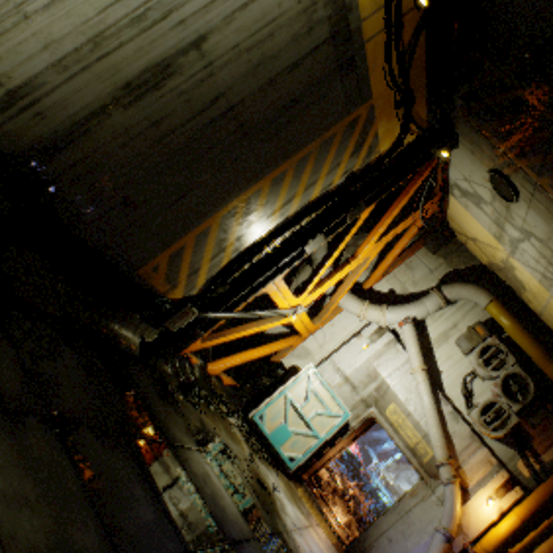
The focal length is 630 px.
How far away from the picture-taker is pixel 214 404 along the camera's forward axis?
13.5m

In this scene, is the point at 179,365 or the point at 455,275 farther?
the point at 455,275

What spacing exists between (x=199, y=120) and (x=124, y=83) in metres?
1.28

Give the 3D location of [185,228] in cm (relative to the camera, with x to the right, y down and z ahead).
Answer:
(-127, -76, 925)

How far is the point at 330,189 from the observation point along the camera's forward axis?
433 inches

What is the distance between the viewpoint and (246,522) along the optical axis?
988cm

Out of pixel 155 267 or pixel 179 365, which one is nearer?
pixel 155 267

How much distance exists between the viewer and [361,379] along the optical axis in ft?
52.6

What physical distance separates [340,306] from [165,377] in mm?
6340

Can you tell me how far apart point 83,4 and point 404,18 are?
4674 mm

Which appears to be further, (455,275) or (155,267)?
(455,275)

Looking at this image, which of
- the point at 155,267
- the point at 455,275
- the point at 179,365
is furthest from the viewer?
the point at 455,275

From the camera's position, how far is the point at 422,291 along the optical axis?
1655cm

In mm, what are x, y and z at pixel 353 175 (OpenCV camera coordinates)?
(1434, -1858, 10990)

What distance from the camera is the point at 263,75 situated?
7573 mm

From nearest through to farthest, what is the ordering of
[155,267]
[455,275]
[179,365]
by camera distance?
1. [155,267]
2. [179,365]
3. [455,275]

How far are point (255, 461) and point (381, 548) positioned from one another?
3.94 meters

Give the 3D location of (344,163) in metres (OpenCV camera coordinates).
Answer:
(1.21, -1.99, 10.55)

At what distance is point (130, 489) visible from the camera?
22.7 feet

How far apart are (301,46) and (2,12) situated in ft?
11.7

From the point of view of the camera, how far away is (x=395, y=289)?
1674 centimetres

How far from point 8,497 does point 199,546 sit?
3.20 m

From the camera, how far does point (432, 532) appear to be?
14454 mm
